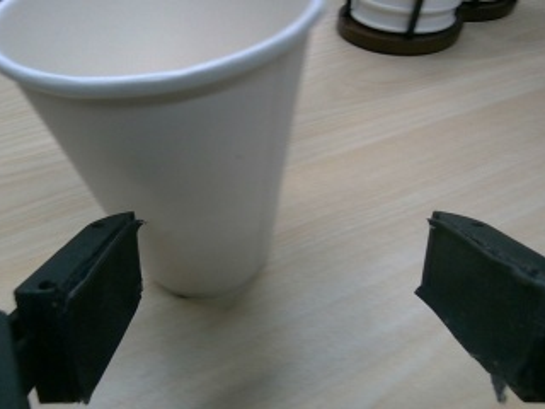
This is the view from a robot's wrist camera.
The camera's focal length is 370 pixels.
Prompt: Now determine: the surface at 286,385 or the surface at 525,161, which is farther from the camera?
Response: The surface at 525,161

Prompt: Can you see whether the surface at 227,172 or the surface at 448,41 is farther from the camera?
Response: The surface at 448,41

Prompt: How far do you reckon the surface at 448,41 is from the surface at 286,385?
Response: 30.1 cm

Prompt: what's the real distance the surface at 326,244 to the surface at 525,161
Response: 13.5 cm

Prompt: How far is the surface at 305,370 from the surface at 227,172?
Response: 8.2 cm

